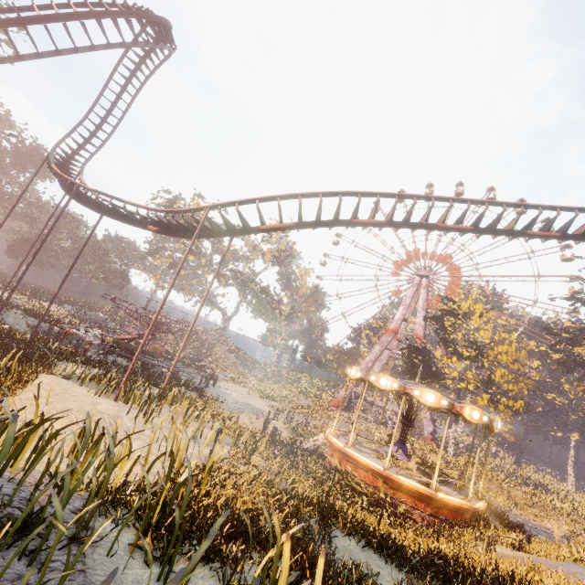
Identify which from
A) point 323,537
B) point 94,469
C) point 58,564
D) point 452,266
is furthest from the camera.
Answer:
point 452,266

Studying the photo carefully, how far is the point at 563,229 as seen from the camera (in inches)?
585

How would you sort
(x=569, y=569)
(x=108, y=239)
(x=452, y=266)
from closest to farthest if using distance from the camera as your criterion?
1. (x=569, y=569)
2. (x=452, y=266)
3. (x=108, y=239)

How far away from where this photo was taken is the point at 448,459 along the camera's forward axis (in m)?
31.4

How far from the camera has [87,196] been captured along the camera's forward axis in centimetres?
1781

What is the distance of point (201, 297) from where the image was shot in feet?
212

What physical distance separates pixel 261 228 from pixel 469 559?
13.7 metres

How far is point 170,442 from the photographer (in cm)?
904

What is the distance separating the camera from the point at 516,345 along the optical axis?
30.7 m

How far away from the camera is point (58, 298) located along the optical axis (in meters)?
40.6

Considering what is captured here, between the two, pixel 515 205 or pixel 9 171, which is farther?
pixel 9 171

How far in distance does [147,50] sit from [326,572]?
33.5 m

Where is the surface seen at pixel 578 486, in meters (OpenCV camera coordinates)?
(56.95, 38.72, 58.31)

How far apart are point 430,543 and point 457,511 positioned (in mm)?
3906

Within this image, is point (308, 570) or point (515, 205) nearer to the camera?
point (308, 570)

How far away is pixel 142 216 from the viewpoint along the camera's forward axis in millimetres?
17500

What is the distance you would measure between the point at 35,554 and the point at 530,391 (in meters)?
69.5

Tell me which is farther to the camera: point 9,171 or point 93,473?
point 9,171

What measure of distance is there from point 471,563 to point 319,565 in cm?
921

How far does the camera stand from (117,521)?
12.8ft

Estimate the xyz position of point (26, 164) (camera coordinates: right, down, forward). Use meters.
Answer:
(-51.81, -24.79, 56.88)

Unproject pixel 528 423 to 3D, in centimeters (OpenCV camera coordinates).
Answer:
(4607, 2557, 5703)

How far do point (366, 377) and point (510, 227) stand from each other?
10538 millimetres
